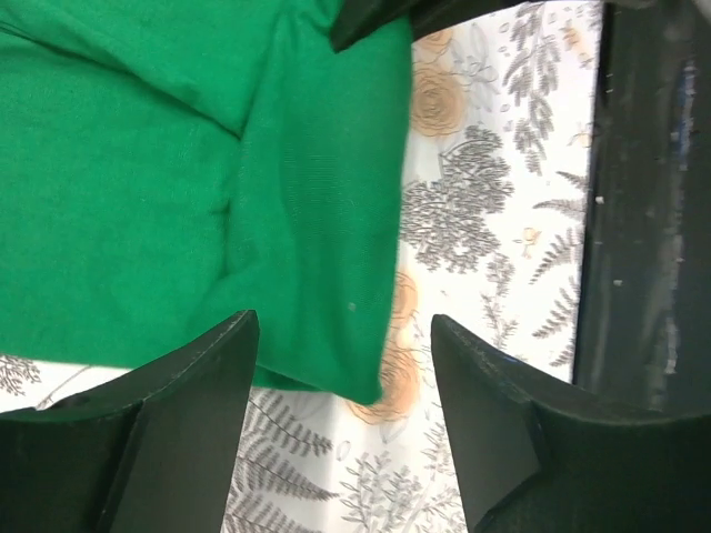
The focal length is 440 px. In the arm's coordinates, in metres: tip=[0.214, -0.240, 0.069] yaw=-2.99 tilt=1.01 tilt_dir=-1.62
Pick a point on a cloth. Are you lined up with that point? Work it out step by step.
Cloth: pixel (201, 163)
Going straight down, the gripper lands at: (329, 322)
Error right in the picture ≈ -0.050 m
Error up in the picture ≈ 0.066 m
Picture right, in the arm's axes = (cos(yaw), sin(yaw)) = (cos(-2.99), sin(-2.99)) = (-0.989, -0.151)
Picture up, in the arm's axes = (-sin(yaw), cos(yaw)) = (0.151, -0.989)
Move = error right × picture right + error up × picture up = -0.050 × (-0.989, -0.151) + 0.066 × (0.151, -0.989) = (0.059, -0.058) m
Target = tip + move = (0.214, -0.240) + (0.059, -0.058) = (0.273, -0.298) m
Distance to move = √(0.059² + (-0.058)²) = 0.083 m
Lined up (within 0.02 m)? 0.083 ≥ 0.02, so no
